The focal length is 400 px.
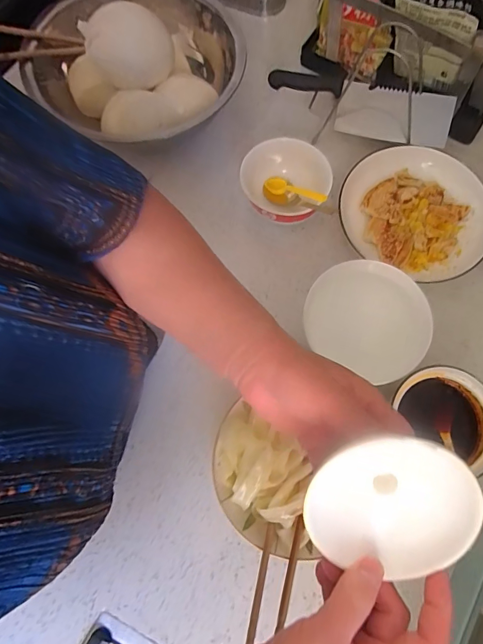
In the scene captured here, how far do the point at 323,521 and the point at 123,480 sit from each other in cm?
29.3

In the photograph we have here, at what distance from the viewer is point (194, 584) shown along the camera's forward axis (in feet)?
1.411

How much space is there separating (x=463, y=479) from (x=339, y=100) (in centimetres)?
51.8

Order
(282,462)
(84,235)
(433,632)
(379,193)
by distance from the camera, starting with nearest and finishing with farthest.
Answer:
(433,632) < (84,235) < (282,462) < (379,193)

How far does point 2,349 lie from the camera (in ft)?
0.775

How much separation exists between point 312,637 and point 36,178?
0.989 ft

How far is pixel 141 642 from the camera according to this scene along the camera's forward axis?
1.382 feet

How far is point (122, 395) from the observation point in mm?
368

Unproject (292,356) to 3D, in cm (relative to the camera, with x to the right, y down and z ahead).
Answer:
(3.8, 2.4, 26.6)

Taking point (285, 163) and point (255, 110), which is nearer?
point (285, 163)

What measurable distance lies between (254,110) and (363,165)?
0.642 feet

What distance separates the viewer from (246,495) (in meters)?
0.393

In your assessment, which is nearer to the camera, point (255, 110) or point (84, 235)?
point (84, 235)

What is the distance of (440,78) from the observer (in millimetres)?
520

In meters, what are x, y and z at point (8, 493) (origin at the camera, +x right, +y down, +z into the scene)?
(-0.126, 0.098, 0.249)

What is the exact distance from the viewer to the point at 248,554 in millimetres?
427

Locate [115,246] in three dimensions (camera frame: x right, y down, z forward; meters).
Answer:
(-0.087, -0.055, 0.316)

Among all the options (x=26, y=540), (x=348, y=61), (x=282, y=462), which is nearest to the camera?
(x=26, y=540)

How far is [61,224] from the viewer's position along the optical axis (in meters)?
0.294

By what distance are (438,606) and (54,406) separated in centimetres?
26.4

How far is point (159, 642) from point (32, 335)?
1.185 feet

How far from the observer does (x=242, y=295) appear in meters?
0.303

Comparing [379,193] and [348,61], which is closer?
[379,193]
